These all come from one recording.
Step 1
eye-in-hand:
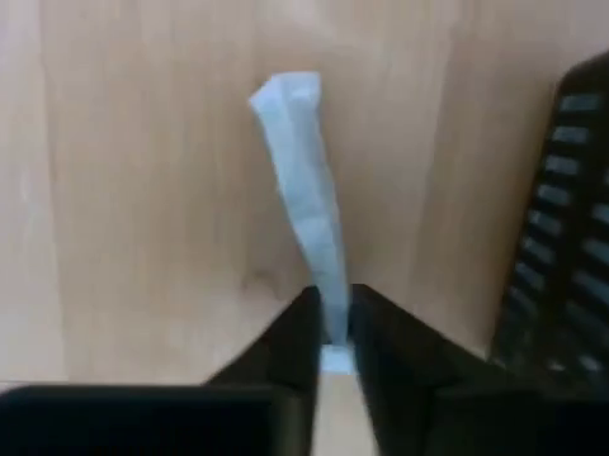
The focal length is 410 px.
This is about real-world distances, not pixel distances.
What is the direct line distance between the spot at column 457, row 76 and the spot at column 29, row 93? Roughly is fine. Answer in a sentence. The spot at column 457, row 76 and the spot at column 29, row 93 are 10 centimetres apart.
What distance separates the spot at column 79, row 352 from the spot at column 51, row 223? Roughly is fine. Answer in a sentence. In the real scene, the spot at column 79, row 352 and the spot at column 51, row 223 are separated by 4 centimetres, point to point.
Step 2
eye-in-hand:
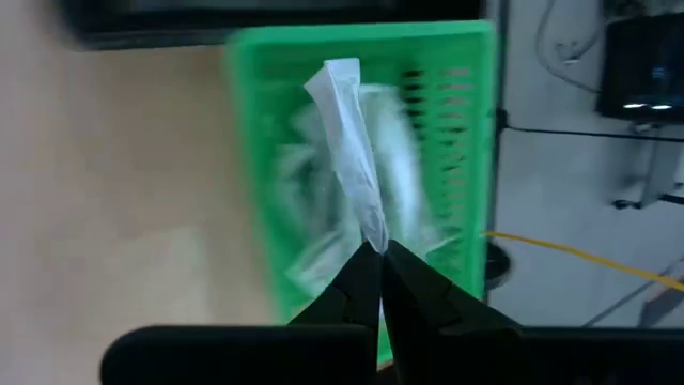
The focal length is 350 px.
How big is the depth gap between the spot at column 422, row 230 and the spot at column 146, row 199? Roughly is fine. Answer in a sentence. The spot at column 422, row 230 sits deeper in the scene than the spot at column 146, row 199, by 4 centimetres.
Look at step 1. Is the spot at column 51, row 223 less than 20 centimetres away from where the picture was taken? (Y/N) Y
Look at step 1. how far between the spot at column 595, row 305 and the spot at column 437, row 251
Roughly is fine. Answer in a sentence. The Euclidean distance from the spot at column 595, row 305 to the spot at column 437, row 251 measures 4 centimetres.
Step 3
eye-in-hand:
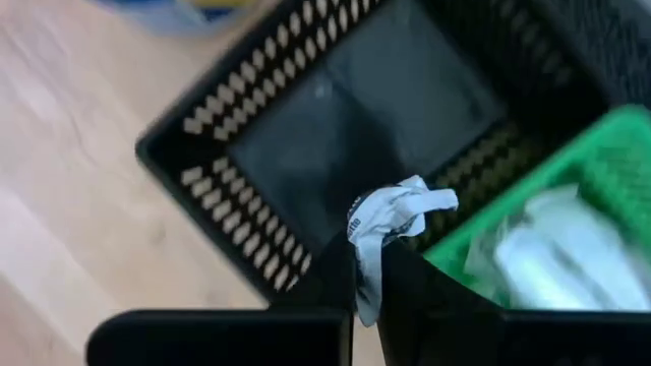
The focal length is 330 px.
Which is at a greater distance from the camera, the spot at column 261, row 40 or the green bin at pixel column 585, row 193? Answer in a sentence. Depth comparison of the spot at column 261, row 40 and the green bin at pixel column 585, row 193: the farther is the green bin at pixel column 585, row 193.
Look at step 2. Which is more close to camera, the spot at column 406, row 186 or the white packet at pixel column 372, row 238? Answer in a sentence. Of the spot at column 406, row 186 and the white packet at pixel column 372, row 238, the lower depth value goes to the white packet at pixel column 372, row 238.
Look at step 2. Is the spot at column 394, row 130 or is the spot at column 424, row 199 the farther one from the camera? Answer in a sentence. Between the spot at column 394, row 130 and the spot at column 424, row 199, the one lying at greater depth is the spot at column 424, row 199.
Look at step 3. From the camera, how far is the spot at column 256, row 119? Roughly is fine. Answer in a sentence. The scene depth at the spot at column 256, row 119 is 17 centimetres.
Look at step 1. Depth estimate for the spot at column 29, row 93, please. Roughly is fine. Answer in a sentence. The camera sees the spot at column 29, row 93 at a depth of 9 centimetres.
